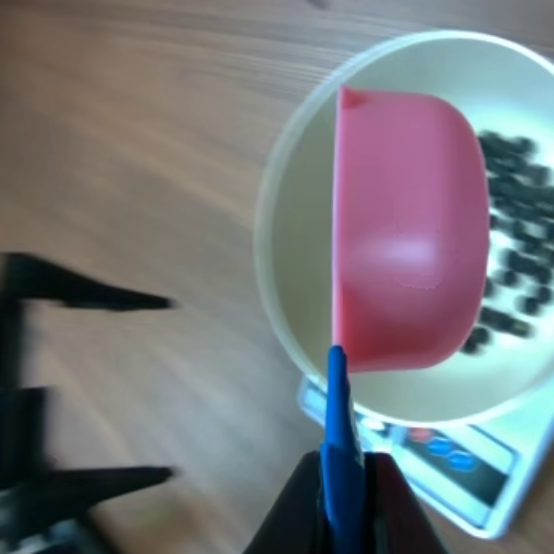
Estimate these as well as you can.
[request] Set the gripper width for the pink scoop: how wide is it?
[reply] about 35 millimeters
[request] Need the pink scoop's length.
[reply] about 67 millimeters
[request] Of the pink scoop and the scale, which sits deeper in the scene?
[reply] the scale
